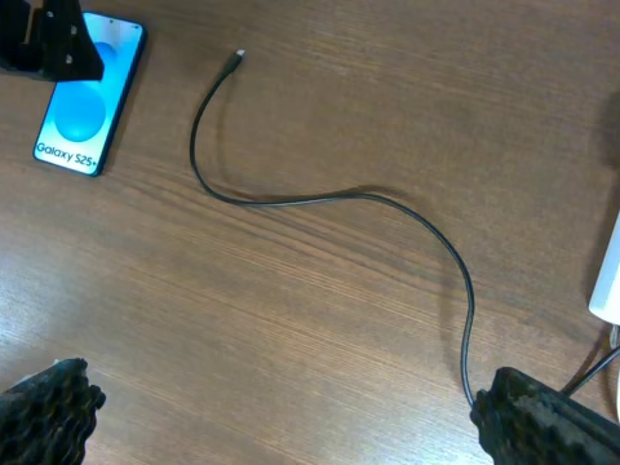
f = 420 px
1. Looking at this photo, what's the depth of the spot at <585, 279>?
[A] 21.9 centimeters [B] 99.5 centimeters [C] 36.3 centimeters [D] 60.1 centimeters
C
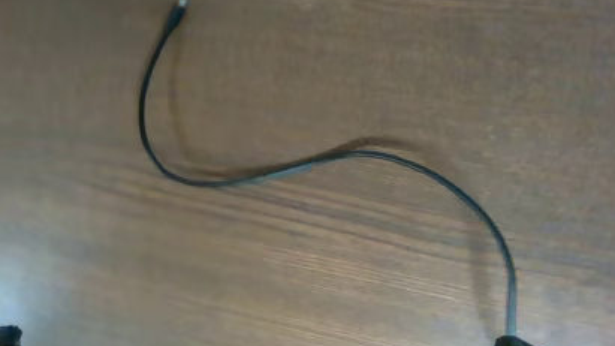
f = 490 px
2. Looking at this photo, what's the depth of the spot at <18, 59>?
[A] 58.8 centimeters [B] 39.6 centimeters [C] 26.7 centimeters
B
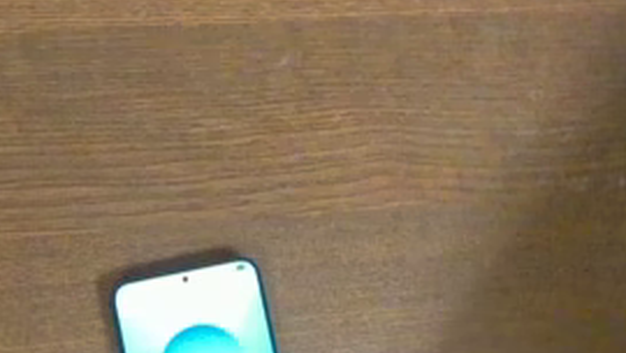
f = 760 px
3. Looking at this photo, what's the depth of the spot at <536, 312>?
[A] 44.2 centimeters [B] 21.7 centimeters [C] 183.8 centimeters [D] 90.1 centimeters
A
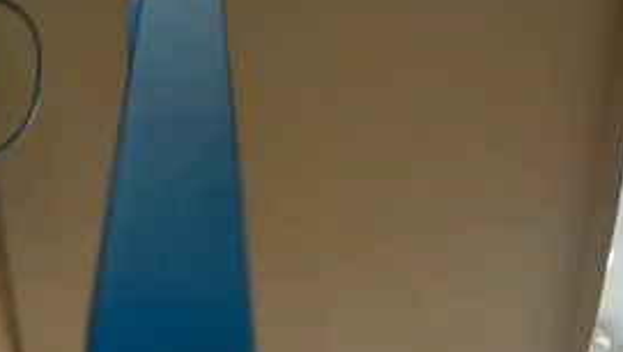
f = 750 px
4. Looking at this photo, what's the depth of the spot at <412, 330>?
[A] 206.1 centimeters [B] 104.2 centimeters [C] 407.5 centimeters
B
